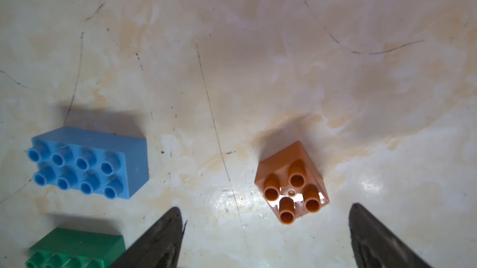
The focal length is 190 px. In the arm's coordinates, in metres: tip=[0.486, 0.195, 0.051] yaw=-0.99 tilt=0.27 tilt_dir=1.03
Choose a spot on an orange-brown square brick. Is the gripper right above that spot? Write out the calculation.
Orange-brown square brick: pixel (291, 182)
Spot straight below the gripper: (268, 198)
Offset right in the picture ≈ 0.012 m
Offset up in the picture ≈ 0.011 m
Picture right, in the arm's axes = (cos(yaw), sin(yaw)) = (cos(-0.99), sin(-0.99)) = (0.549, -0.836)
Picture up, in the arm's axes = (-sin(yaw), cos(yaw)) = (0.836, 0.549)
Move = offset right × picture right + offset up × picture up = 0.012 × (0.549, -0.836) + 0.011 × (0.836, 0.549) = (0.016, -0.004) m
Goal = tip + move = (0.486, 0.195) + (0.016, -0.004) = (0.502, 0.191) m
Distance to move = √(0.016² + (-0.004)²) = 0.016 m
Lined up (within 0.02 m)? 0.016 < 0.02, so yes
